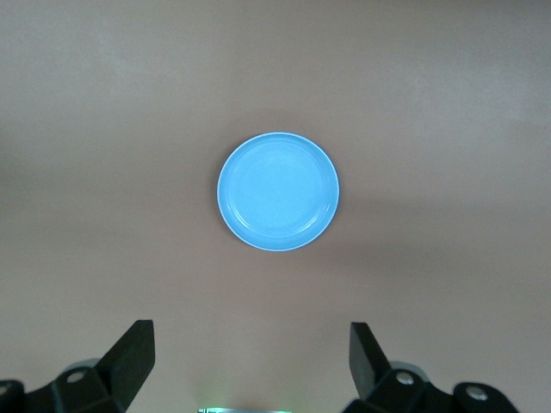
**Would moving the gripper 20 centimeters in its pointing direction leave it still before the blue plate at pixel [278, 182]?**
Yep

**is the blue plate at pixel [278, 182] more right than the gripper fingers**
Yep

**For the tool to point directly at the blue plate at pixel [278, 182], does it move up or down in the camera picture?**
To line up on the blue plate at pixel [278, 182], the camera view shows the gripper should go up.

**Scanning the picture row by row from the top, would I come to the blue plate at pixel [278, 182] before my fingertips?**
Yep.

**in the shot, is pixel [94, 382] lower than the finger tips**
Yep.

